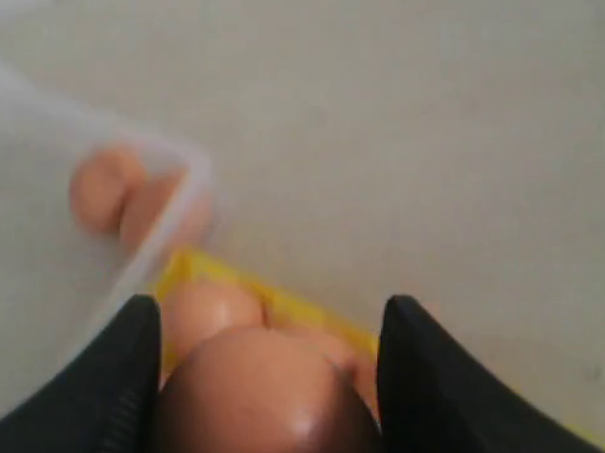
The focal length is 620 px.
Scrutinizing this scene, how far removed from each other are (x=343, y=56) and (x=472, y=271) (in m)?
0.158

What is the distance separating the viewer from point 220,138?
0.384 m

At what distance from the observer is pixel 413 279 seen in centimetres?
30.6

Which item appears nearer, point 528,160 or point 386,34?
point 528,160

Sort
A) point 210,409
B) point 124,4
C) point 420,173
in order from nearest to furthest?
point 210,409 < point 420,173 < point 124,4

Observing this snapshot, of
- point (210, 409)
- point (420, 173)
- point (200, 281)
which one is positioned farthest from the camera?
point (420, 173)

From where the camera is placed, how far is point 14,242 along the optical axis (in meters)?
0.401

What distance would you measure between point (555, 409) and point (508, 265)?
6.3cm

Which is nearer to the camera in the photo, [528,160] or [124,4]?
[528,160]

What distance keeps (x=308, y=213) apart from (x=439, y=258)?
2.95 inches

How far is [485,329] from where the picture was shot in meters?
0.288

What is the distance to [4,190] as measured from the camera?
0.425m

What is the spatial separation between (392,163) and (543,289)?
0.098m

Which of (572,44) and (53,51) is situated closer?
(572,44)

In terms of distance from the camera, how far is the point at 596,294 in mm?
279

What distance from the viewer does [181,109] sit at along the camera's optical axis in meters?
0.405

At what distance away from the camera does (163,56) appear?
433mm

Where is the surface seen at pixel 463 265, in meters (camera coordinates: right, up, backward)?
(0.076, -0.018, -0.302)

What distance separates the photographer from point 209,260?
1.112 ft

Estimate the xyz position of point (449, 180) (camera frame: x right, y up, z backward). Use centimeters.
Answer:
(7.5, 2.4, -32.2)

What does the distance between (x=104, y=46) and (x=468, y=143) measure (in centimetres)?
28.7

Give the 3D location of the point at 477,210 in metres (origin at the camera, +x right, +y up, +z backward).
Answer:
(0.086, 0.008, -0.310)

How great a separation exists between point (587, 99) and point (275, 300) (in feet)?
0.609
